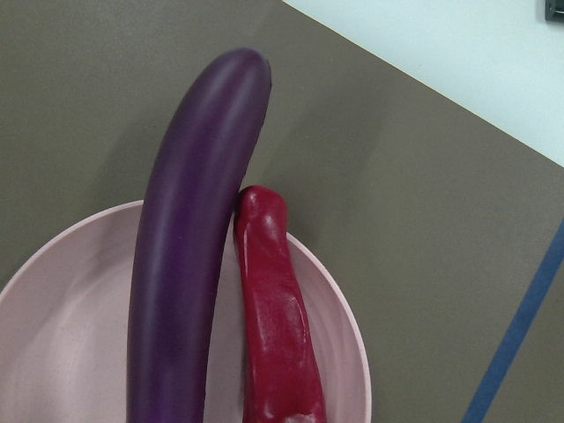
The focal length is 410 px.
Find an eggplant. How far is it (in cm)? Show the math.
Location: (203, 159)
Edges: (139, 225), (224, 243)
Size in the image = √((224 − 139)² + (243 − 225)²) = 87 px
Actual size ≈ 3.8 cm
Depth = focal length × actual size / size in the image = 410 × 3.8 / 87 = 17.9 cm
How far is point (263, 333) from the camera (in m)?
0.195
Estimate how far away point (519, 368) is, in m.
0.233
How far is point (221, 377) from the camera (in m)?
0.225
